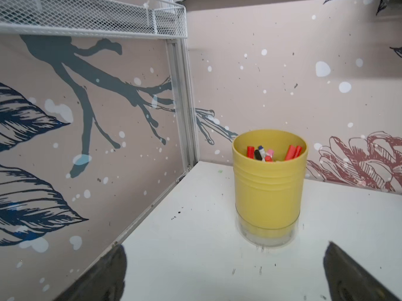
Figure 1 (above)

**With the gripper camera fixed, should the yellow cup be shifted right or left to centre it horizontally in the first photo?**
left

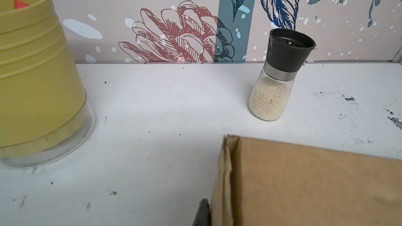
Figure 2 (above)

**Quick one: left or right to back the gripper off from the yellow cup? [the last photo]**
right

